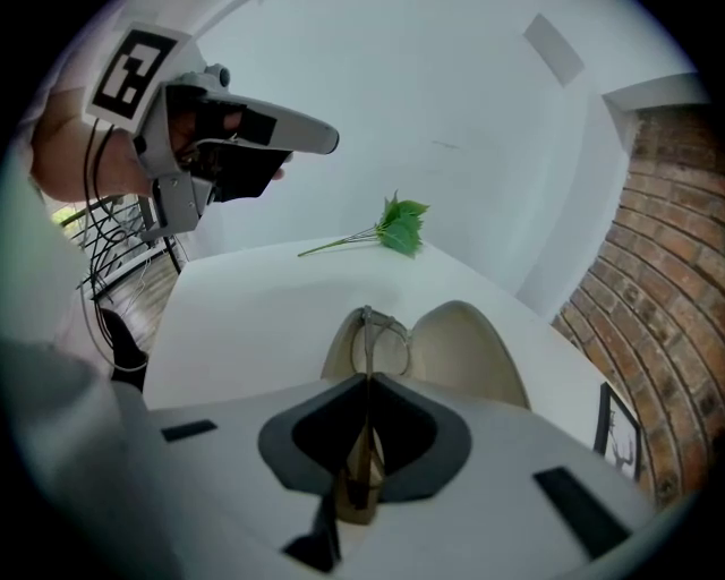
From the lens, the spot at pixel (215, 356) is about 15cm away.
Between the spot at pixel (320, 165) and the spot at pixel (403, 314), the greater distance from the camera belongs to the spot at pixel (320, 165).
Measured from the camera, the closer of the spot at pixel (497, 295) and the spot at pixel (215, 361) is the spot at pixel (215, 361).
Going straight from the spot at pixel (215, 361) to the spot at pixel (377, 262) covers 31cm.
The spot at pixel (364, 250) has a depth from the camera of 38cm.
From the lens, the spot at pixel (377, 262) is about 35cm away.
